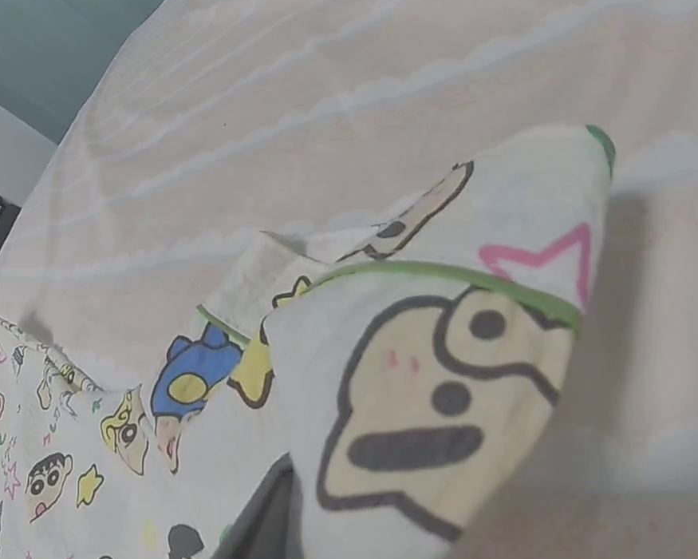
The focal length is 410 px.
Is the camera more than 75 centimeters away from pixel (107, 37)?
Yes.
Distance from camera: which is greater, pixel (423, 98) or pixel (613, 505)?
Pixel (423, 98).
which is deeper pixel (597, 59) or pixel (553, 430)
Pixel (597, 59).
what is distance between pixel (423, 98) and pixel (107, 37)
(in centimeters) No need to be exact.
181 centimeters.
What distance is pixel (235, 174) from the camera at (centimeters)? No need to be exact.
23 centimeters.
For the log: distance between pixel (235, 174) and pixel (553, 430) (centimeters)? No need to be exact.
20 centimeters.
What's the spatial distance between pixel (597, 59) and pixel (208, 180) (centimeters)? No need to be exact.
22 centimeters.
